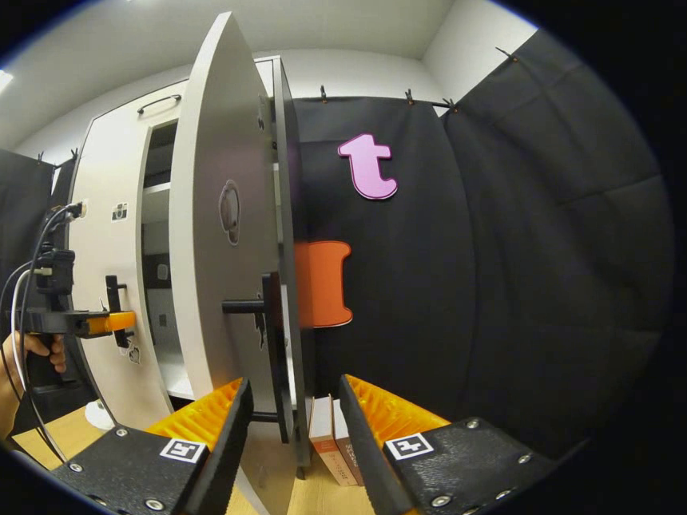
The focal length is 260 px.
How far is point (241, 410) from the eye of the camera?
0.100 meters

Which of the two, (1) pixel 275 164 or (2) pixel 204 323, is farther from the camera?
(1) pixel 275 164

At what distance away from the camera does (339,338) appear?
2.587 feet

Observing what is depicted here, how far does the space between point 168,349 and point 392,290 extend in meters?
0.723

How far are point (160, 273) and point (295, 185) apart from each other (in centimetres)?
52.2

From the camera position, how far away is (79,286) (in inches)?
12.26

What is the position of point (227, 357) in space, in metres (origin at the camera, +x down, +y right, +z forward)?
(0.069, -0.068, 0.133)

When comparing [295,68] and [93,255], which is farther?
[295,68]

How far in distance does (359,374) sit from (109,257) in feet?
2.628

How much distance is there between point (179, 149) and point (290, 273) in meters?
0.257

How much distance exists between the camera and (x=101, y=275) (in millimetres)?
320

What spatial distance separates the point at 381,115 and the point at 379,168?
0.308 m

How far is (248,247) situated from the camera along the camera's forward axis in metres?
0.206

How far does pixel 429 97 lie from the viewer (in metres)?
1.176

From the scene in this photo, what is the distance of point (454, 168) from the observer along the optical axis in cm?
88.3

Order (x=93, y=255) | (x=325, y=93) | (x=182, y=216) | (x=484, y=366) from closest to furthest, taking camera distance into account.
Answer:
1. (x=182, y=216)
2. (x=93, y=255)
3. (x=484, y=366)
4. (x=325, y=93)

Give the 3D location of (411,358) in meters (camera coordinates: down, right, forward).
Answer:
(0.381, 0.243, 0.790)

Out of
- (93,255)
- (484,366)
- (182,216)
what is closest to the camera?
(182,216)

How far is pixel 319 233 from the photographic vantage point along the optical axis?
819 mm

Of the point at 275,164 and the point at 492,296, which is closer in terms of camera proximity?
the point at 275,164

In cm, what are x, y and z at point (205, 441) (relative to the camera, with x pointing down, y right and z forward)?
(8.3, -4.8, 6.4)

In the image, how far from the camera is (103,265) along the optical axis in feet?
1.056

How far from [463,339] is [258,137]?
0.892 meters
